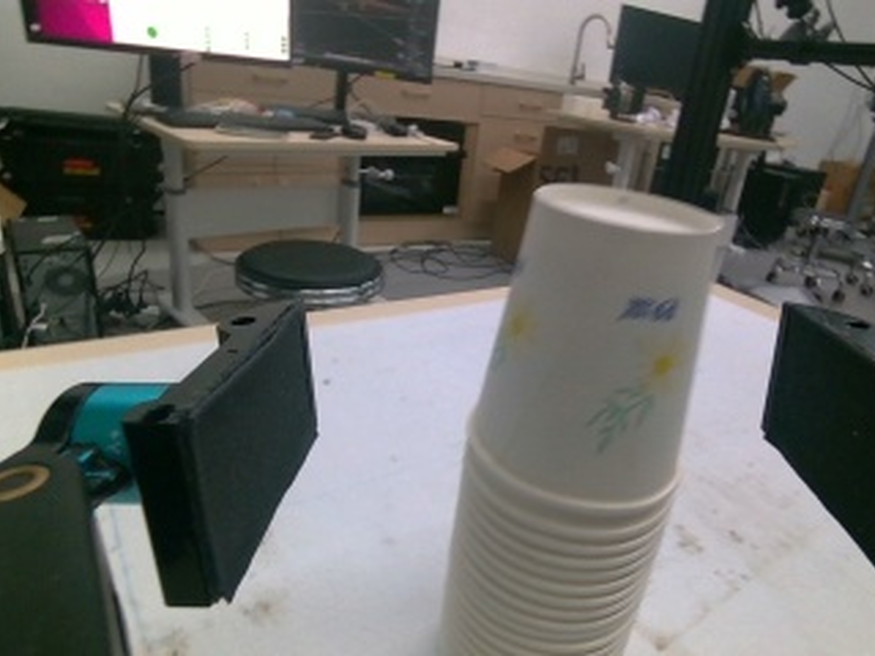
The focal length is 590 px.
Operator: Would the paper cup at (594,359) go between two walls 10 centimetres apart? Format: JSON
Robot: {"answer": true}
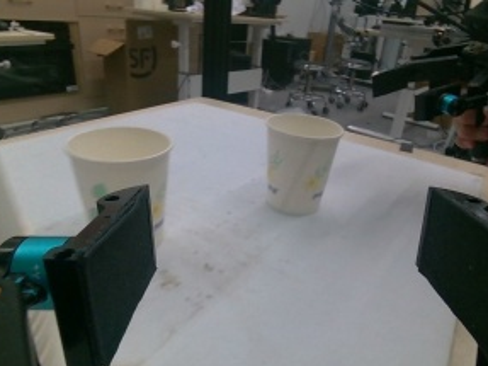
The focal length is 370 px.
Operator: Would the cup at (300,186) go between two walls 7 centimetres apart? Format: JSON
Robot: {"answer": true}
